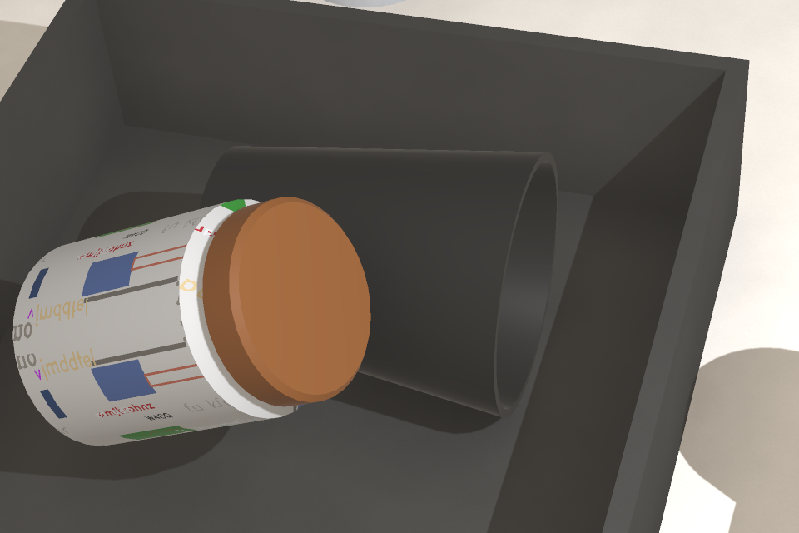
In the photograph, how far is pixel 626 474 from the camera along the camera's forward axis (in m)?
0.563

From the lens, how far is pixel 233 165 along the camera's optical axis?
0.658 metres

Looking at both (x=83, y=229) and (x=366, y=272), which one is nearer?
(x=366, y=272)

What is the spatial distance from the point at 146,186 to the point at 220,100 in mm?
46

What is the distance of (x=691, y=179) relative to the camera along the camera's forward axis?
0.726 metres

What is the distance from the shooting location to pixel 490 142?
743mm

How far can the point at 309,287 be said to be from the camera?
584mm

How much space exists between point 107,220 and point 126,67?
0.063 meters

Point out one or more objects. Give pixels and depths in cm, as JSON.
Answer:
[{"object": "cup", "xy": [429, 255], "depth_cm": 61.9}]

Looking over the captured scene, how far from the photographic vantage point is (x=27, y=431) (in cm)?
68.4

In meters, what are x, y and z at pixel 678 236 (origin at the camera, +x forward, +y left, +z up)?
(0.729, -0.106, 0.011)

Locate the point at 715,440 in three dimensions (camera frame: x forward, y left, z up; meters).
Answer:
(0.664, -0.109, -0.060)

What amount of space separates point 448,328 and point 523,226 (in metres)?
0.085

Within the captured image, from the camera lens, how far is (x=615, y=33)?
32.23 inches

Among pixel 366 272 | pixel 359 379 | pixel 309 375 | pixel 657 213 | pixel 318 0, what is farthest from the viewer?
pixel 318 0

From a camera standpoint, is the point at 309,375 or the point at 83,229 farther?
the point at 83,229

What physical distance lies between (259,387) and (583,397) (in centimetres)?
15.2

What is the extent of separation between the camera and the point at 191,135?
0.788 metres
